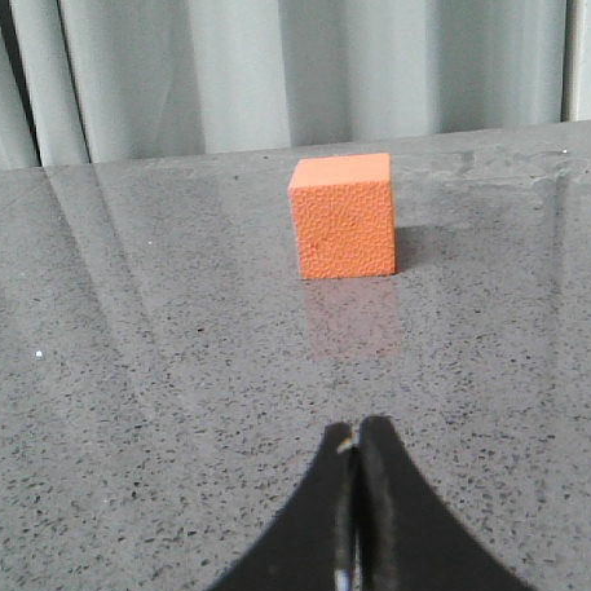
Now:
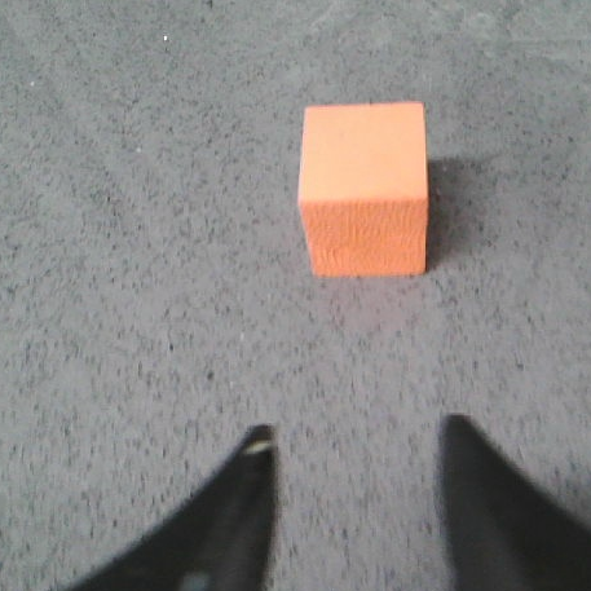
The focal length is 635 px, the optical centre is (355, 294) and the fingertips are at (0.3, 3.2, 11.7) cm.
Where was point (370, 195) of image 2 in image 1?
[345, 181]
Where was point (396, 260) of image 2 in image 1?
[369, 257]
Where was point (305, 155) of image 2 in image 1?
[297, 172]
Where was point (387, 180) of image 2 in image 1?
[358, 175]
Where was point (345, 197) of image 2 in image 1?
[326, 183]
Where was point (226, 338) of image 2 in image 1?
[219, 311]
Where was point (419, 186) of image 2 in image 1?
[384, 176]
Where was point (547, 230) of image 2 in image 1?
[498, 251]
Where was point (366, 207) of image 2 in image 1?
[342, 190]
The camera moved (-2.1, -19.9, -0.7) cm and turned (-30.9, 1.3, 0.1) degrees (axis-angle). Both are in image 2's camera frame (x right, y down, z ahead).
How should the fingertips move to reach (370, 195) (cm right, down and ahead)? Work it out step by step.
Match in image 1: (345, 181)
Lens distortion: small
Without the rotation = (345, 181) rotated by (30.9, -1.3, -0.1) degrees = (324, -258)
Disparity in y = -258 - 195 = -453 px
Pixels from centre = -258 - 294 = -552 px
Depth = (focal length * move down - pixels from centre * move ahead) / disparity = (635 * (-19.9) - (-552) * (-0.7)) / (-453) = (-12636.5 - 386.4) / (-453) = -13022.9 / (-453) = 28.7 cm
Right of the camera = (x - centre x) * depth / focal length = (370 - 355) * 28.7 / 635 = 0.7 cm
Down from the camera = (y - centre y) * depth / focal length = (195 - 294) * 28.7 / 635 = -4.5 cm
From the fingertips = (right, down, depth) - fingertips = (0.7, -4.5, 28.7) - (0.3, 3.2, 11.7) = (0.4, -7.7, 17.0) cm
Would closing now pinch that exact spot? no
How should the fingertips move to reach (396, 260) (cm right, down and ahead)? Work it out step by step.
Match in image 1: (369, 257)
Lens distortion: small
Without the rotation = (369, 257) rotated by (30.9, -1.3, -0.1) degrees = (355, -138)
Disparity in y = -138 - 260 = -398 px
Pixels from centre = -138 - 294 = -432 px
Depth = (focal length * move down - pixels from centre * move ahead) / disparity = (635 * (-19.9) - (-432) * (-0.7)) / (-398) = (-12636.5 - 302.4) / (-398) = -12938.9 / (-398) = 32.5 cm
Right of the camera = (x - centre x) * depth / focal length = (396 - 355) * 32.5 / 635 = 2.1 cm
Down from the camera = (y - centre y) * depth / focal length = (260 - 294) * 32.5 / 635 = -1.7 cm
From the fingertips = (right, down, depth) - fingertips = (2.1, -1.7, 32.5) - (0.3, 3.2, 11.7) = (1.8, -4.9, 20.8) cm
Would closing now pinch that exact spot? no
